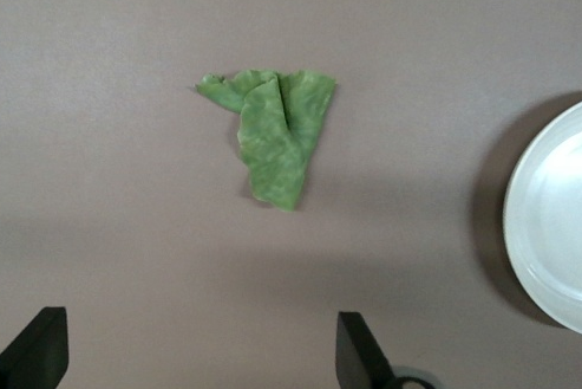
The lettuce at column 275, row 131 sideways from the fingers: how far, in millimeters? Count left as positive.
-44
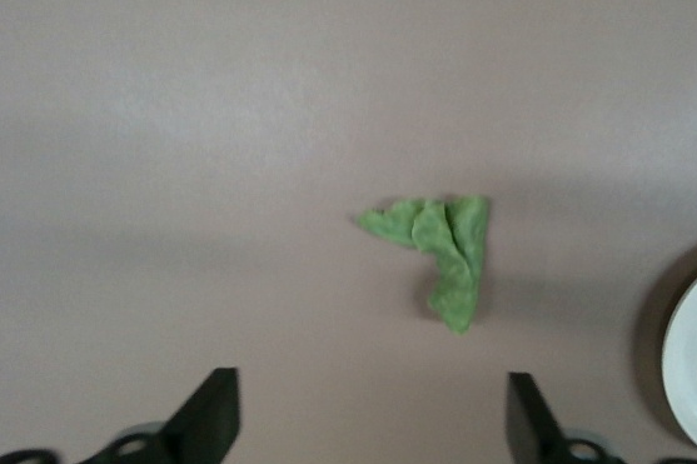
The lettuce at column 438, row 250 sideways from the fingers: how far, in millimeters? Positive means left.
-37
